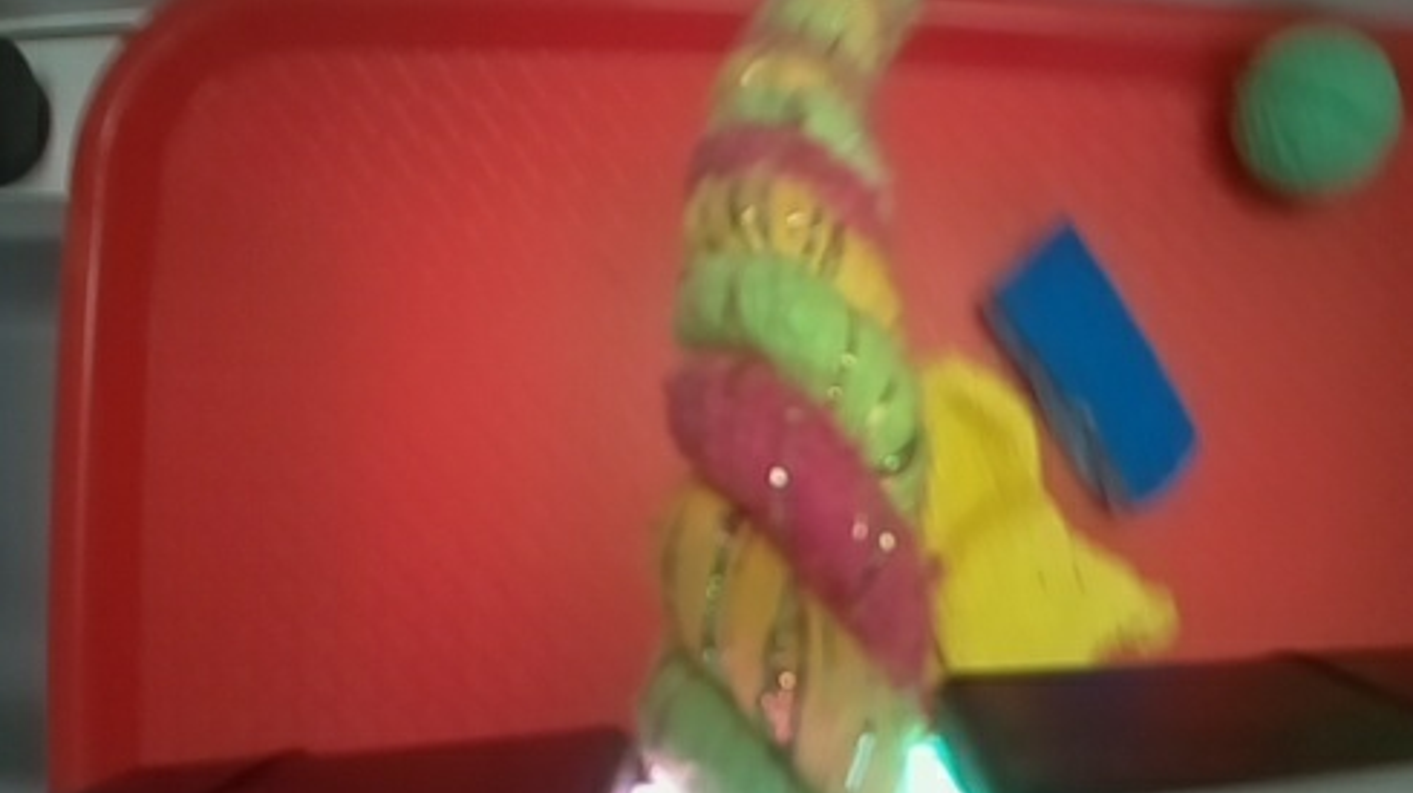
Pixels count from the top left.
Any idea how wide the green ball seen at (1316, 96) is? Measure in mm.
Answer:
38
